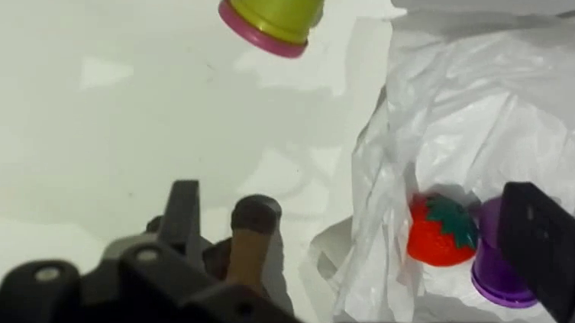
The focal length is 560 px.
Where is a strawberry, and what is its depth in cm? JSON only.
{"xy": [442, 240], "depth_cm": 35.0}
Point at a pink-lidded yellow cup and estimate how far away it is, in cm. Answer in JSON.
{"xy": [269, 10], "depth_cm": 26.8}
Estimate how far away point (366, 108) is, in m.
0.35
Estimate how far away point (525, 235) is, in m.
0.14
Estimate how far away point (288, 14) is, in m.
0.27
